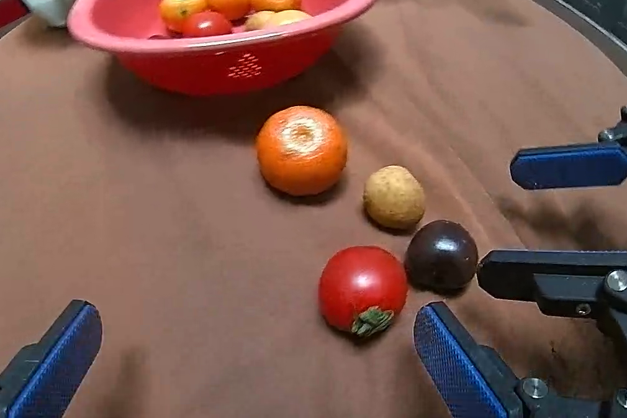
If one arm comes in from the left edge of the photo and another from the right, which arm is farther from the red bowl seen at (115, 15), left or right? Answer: right
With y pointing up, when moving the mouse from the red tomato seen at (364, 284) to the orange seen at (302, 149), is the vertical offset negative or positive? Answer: positive
